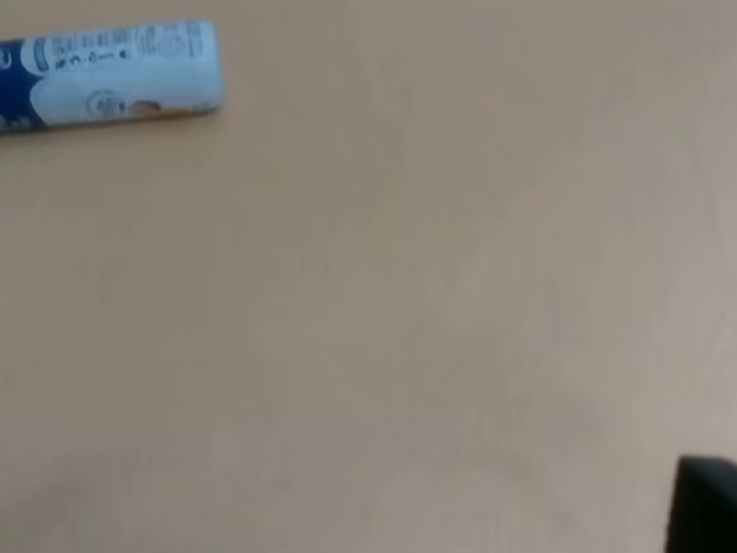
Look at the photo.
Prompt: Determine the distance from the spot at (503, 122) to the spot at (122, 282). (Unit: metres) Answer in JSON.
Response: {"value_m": 0.24}

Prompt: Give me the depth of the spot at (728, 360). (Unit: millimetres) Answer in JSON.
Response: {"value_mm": 466}

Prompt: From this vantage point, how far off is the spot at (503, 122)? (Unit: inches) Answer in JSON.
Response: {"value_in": 23}

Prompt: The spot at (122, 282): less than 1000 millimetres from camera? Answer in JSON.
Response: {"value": true}

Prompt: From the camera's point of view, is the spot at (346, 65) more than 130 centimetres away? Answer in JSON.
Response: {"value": false}

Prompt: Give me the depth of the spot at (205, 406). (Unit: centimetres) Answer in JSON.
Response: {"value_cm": 45}

